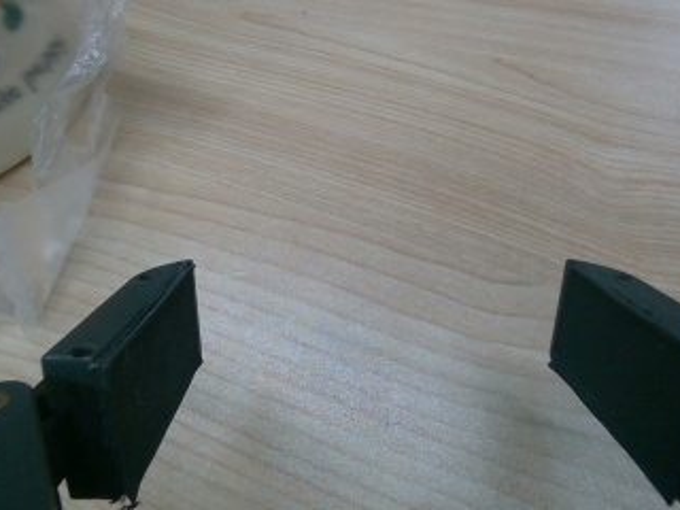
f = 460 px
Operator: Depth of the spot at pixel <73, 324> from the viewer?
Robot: Approx. 0.14 meters.
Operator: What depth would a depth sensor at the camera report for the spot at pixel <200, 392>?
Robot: Approx. 0.13 meters.
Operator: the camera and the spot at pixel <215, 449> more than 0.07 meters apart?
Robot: Yes.
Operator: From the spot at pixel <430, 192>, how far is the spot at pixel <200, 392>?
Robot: Approx. 0.09 meters.
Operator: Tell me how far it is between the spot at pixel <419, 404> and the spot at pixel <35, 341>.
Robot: Approx. 0.11 meters.
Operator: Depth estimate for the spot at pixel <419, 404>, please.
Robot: Approx. 0.12 meters.
